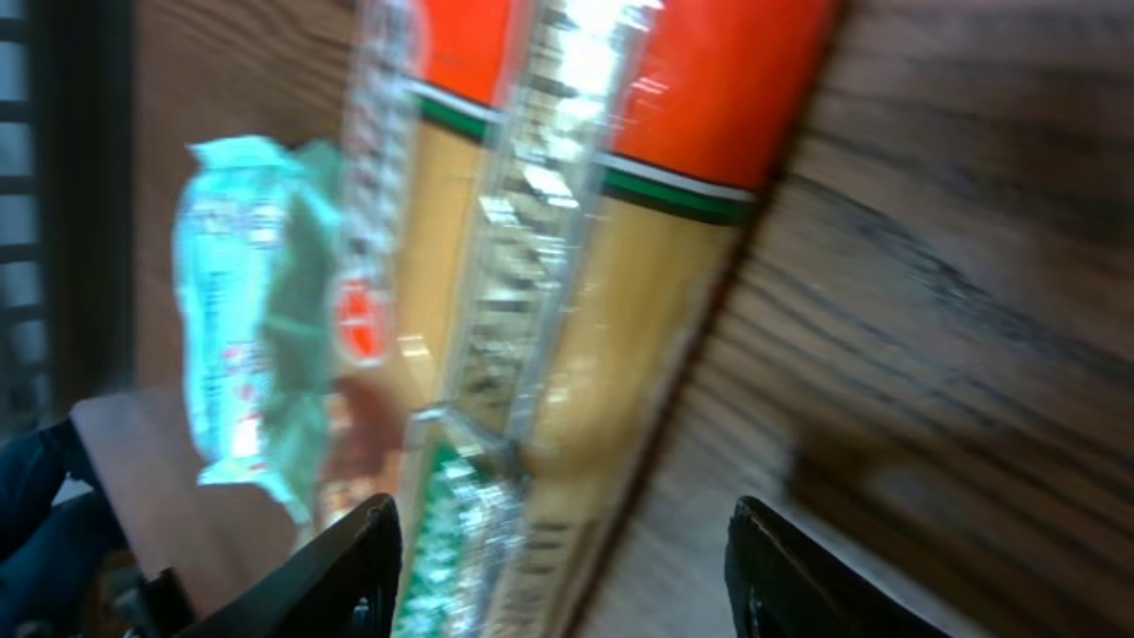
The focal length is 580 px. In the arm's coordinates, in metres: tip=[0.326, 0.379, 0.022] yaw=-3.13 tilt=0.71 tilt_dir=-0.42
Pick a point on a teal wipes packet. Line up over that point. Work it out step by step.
Teal wipes packet: pixel (257, 215)
Going straight down, the gripper lands at: (612, 494)
Gap right in the picture: about -0.117 m
Gap up in the picture: about 0.052 m
Picture right, in the arm's axes = (cos(yaw), sin(yaw)) = (cos(-3.13), sin(-3.13)) = (-1.000, -0.012)
Picture up, in the arm's axes = (-sin(yaw), cos(yaw)) = (0.012, -1.000)
Move = gap right * picture right + gap up * picture up = -0.117 * (-1.000, -0.012) + 0.052 * (0.012, -1.000) = (0.118, -0.051) m
Goal = tip + move = (0.326, 0.379) + (0.118, -0.051) = (0.444, 0.328) m
Distance to move = sqrt(0.118^2 + (-0.051)^2) = 0.129 m
Lined up already (within 0.02 m)? 0.129 >= 0.02, so no
